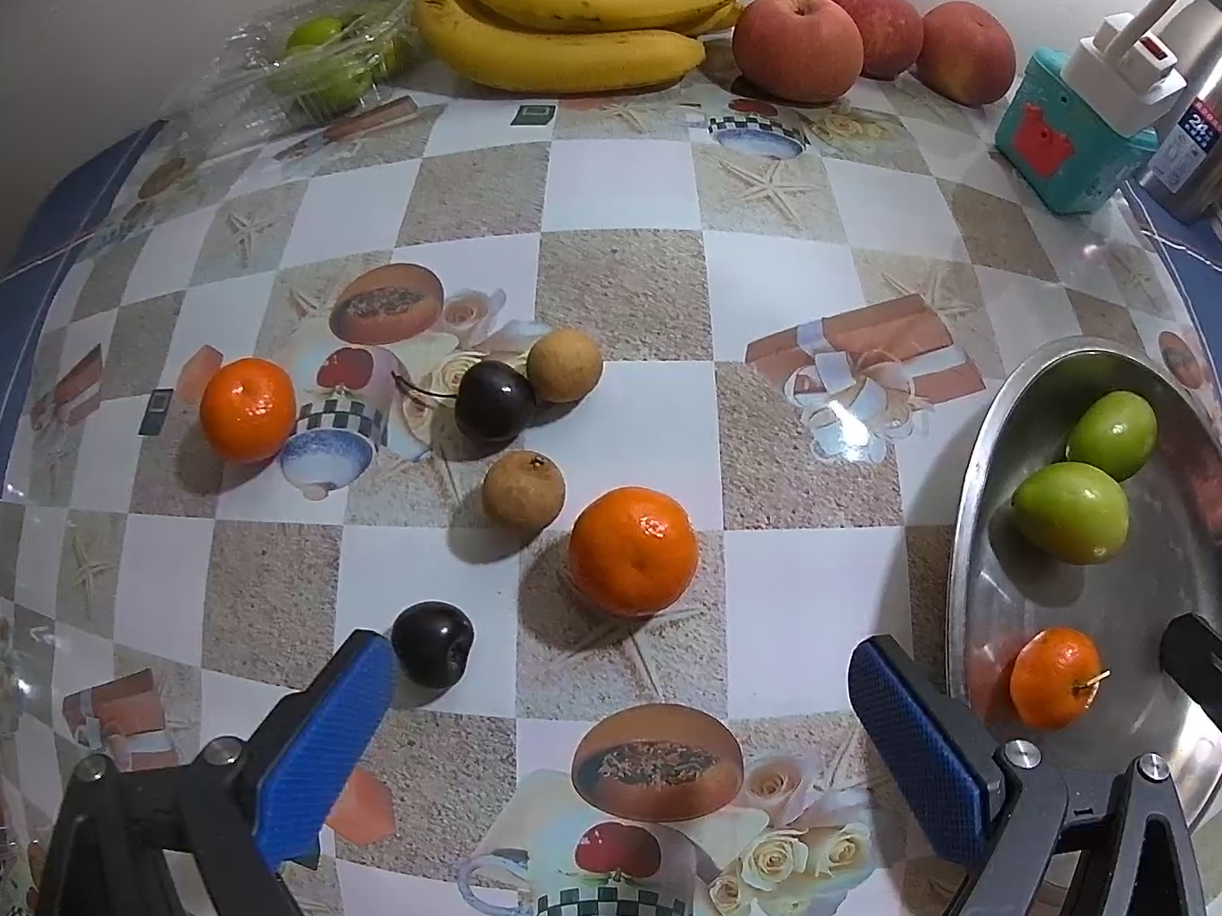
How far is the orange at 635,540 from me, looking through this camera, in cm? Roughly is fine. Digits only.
15
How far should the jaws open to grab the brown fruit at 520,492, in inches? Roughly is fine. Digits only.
1
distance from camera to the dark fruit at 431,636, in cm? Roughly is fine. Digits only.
15
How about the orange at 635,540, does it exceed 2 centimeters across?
yes
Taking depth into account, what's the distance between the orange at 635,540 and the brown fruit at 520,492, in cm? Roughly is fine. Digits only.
4
